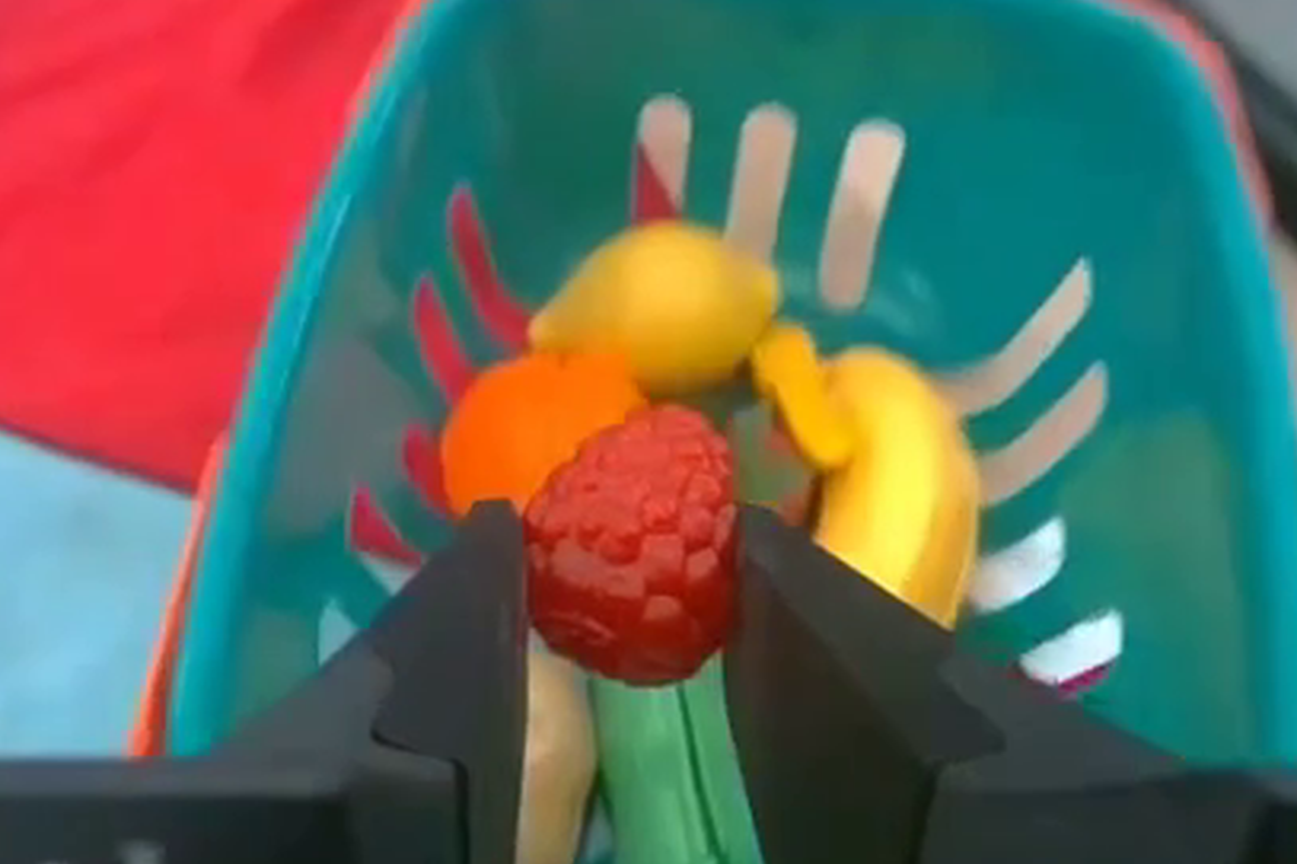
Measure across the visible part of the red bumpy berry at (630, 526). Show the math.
Actual size ≈ 2.7 cm
Edges: (630, 412), (630, 683)
Size in the image = 683 - 412 = 271 px
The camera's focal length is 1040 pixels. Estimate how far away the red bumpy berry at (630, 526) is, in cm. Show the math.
Depth = focal length * actual size / size in the image = 1040 * 2.7 / 271 = 10.4 cm
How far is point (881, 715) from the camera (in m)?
0.07
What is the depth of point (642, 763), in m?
0.20
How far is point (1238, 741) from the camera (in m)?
0.14
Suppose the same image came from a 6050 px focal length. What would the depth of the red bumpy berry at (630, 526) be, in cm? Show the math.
Depth = focal length * actual size / size in the image = 6050 * 2.7 / 271 = 60.3 cm
